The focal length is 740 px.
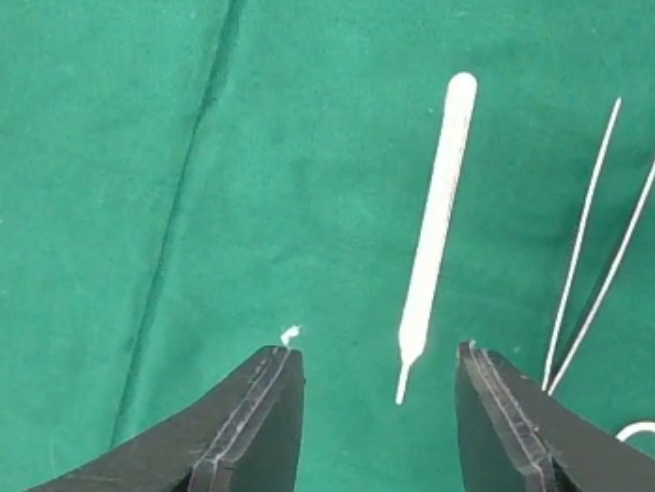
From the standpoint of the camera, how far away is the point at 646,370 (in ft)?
0.885

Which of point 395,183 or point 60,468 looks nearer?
point 395,183

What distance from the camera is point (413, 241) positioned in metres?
0.273

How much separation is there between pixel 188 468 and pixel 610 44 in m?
0.225

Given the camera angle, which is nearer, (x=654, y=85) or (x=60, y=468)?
(x=654, y=85)

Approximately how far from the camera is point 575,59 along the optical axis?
255 mm

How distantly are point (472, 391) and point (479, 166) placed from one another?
6.03 inches

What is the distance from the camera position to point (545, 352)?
27.4 cm

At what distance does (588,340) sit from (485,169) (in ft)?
0.247

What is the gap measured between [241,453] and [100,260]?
8.43 inches

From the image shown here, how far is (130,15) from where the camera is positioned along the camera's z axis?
273 mm

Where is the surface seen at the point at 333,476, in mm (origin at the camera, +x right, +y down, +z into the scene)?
(3, 92, 293)

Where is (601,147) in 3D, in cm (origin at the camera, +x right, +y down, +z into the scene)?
(9.8, -3.5, 25.7)

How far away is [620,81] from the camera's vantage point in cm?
25.4

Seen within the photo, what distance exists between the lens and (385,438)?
288 millimetres

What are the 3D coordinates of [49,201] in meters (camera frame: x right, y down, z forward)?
(-0.105, -0.017, 0.289)

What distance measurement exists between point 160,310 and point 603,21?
19.4cm

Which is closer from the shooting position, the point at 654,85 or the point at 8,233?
the point at 654,85

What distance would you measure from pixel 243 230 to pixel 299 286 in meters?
0.030

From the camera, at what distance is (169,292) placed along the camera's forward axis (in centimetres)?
28.8

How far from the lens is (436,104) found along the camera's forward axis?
26.4cm
